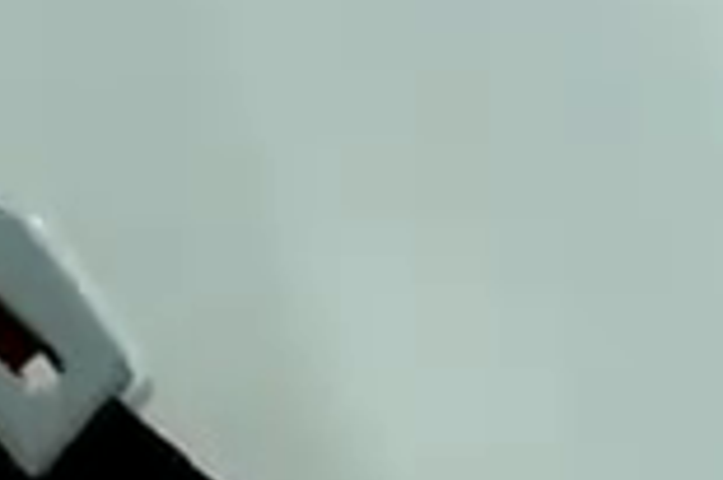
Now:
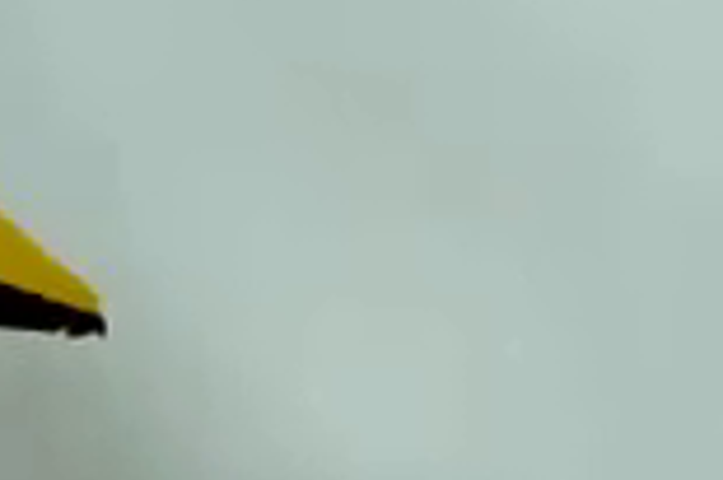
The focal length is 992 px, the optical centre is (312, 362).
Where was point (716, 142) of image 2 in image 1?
out of view
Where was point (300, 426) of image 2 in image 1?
[370, 444]
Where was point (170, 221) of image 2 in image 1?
[281, 195]
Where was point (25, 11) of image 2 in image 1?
out of view
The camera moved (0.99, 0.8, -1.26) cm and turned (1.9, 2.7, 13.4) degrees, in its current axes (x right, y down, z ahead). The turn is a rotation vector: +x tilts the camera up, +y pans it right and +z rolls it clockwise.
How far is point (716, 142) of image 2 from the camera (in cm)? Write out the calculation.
Same point in image 1: out of view, so can't triangulate
Depth: about 24.2 cm
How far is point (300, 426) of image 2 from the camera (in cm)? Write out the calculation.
Same point in image 1: (370, 444)
Lens distortion: small
With the camera's turn undone = (370, 444) rotated by (-1.9, -2.7, -13.4) degrees = (345, 466)
Parallax in x = 345 - 300 = 45 px
Pixels from centre = 345 - 312 = 33 px
Depth = (focal length * move right - pixels from centre * move ahead) / parallax = (992 * 0.99 - 33 * (-1.26)) / 45 = (982.08 - (-41.58)) / 45 = 1023.66 / 45 = 22.7 cm
